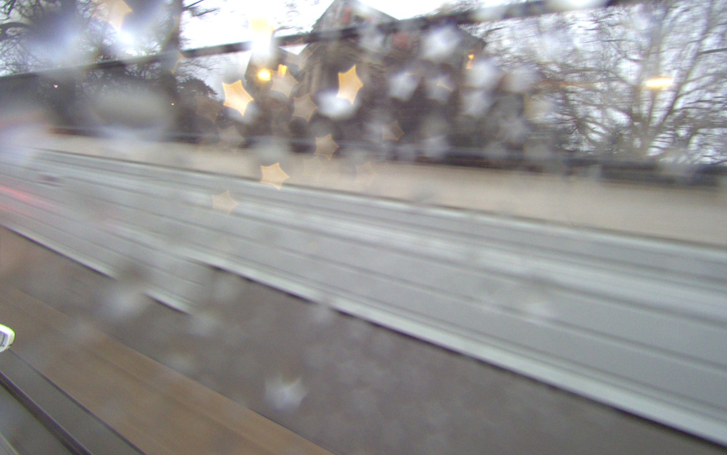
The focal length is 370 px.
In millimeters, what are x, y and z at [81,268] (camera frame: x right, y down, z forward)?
(-3447, 362, 4541)

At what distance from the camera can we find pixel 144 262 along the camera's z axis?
12.4ft

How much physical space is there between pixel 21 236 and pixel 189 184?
4152mm

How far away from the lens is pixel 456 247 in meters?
2.20

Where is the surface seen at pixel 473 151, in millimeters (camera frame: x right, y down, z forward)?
(667, -515, 2311)

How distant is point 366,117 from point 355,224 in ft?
2.25

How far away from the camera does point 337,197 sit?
8.61 ft

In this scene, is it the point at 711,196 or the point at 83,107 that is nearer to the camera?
the point at 83,107

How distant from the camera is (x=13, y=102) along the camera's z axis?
22.3 feet

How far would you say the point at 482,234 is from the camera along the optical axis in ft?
7.01

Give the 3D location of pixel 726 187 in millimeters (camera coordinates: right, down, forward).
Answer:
(7693, -1028, 7962)

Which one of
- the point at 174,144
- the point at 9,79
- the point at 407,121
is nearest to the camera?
the point at 407,121

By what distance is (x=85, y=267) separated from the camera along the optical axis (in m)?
4.52

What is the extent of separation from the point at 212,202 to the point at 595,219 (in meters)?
2.93

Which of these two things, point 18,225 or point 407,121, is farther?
point 18,225

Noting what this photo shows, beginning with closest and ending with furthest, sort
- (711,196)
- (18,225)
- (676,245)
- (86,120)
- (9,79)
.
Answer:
(676,245), (86,120), (18,225), (9,79), (711,196)

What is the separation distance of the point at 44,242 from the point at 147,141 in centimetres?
259

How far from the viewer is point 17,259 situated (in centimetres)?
571

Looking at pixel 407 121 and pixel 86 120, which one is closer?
pixel 407 121

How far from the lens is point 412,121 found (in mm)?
2389

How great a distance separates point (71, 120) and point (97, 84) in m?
0.99

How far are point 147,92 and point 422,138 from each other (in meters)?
3.65

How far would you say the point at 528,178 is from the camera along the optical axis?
8422mm
